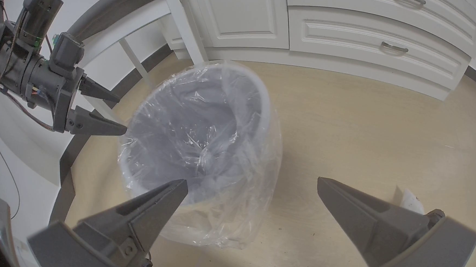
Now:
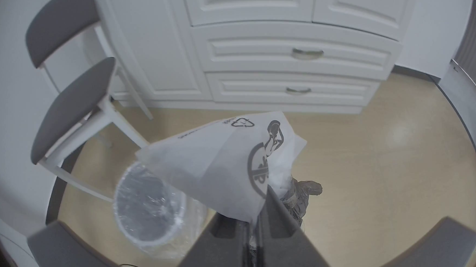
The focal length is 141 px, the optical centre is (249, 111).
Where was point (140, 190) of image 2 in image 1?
[179, 120]
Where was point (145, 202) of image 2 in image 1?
[180, 140]
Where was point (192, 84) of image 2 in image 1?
[268, 25]
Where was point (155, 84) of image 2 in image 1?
[222, 26]
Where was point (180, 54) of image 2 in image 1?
out of view
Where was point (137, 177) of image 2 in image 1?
[181, 97]
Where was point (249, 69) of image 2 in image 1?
[345, 7]
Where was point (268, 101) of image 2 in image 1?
[356, 59]
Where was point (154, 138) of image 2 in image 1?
hidden
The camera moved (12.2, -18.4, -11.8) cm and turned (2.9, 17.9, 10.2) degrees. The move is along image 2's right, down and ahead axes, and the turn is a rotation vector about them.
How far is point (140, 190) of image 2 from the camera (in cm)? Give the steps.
Same point in image 1: (179, 120)
Lens distortion: too large to triangulate
Depth by eye ≈ 33.1 cm
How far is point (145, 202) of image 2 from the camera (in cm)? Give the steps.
Same point in image 1: (180, 140)
Lens distortion: too large to triangulate
Depth by eye ≈ 33.2 cm
